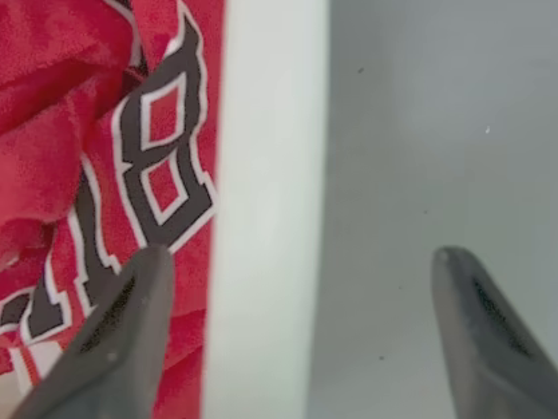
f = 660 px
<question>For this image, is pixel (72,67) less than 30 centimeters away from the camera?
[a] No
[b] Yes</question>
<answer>b</answer>
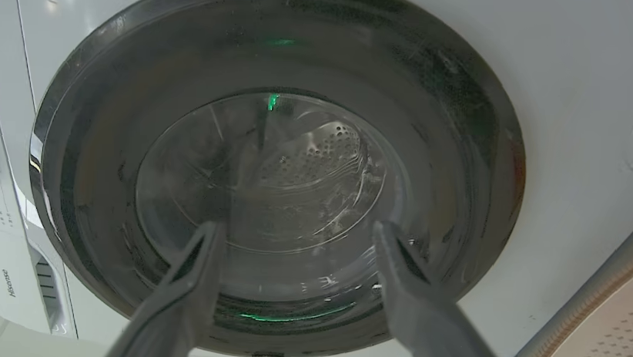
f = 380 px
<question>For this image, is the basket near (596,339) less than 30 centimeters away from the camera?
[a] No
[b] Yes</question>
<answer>a</answer>
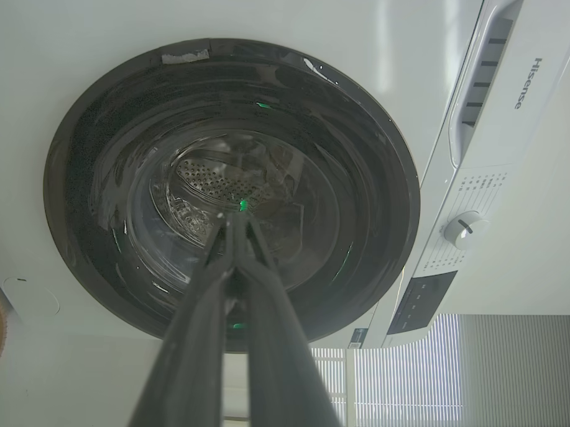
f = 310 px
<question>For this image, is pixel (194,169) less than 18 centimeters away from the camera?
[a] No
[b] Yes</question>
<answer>a</answer>
